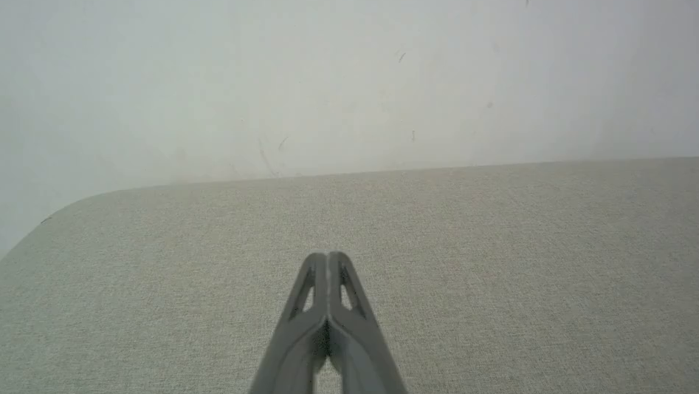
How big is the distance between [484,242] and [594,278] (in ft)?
0.288

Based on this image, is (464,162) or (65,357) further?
(464,162)

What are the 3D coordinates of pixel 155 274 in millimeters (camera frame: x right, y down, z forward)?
(-178, 71, 323)

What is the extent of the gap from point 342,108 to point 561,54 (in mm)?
349

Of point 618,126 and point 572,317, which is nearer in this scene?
point 572,317

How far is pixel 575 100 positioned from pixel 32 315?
0.771m

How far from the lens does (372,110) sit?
0.599 meters

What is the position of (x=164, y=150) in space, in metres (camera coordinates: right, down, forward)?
(-0.316, -0.079, 0.610)

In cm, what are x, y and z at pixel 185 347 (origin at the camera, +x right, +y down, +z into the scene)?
(-12.0, 11.0, 25.6)

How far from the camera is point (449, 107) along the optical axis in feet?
1.988

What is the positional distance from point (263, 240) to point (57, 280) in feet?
0.646

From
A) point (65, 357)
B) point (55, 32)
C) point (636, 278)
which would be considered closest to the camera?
point (65, 357)

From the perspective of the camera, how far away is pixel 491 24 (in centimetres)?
53.8

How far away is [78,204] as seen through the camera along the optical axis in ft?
1.587

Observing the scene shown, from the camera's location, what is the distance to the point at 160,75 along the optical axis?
21.32 inches

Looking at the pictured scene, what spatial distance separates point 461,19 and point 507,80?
0.414ft

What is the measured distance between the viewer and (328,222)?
0.374 m

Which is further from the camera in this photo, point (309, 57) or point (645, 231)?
point (309, 57)

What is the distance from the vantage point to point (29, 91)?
1.750 feet

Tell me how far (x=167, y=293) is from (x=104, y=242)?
0.136m

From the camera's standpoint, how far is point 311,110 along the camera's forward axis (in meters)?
0.592

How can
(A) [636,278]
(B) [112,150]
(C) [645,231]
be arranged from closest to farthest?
(A) [636,278] < (C) [645,231] < (B) [112,150]

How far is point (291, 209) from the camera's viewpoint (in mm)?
406
